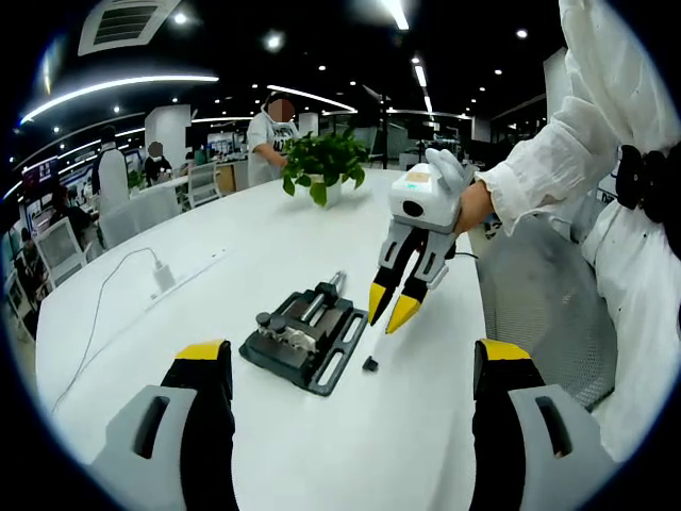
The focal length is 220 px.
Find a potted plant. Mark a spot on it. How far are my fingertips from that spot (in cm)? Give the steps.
Where the fingertips would meet: pixel (354, 353), depth ≈ 11.6 cm
Potted plant: pixel (324, 166), depth ≈ 74.5 cm
Ahead = object depth − fingertip depth = 74.5 − 11.6 = 62.9 cm
Right of the fingertips ≈ -8.7 cm
Down from the fingertips ≈ -34.5 cm
Total distance = √(ahead² + right² + down²) = √(62.9² + (-8.7)² + (-34.5)²) = 72.3 cm
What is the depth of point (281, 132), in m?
1.49
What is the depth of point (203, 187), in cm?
255.5
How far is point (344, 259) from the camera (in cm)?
49.7
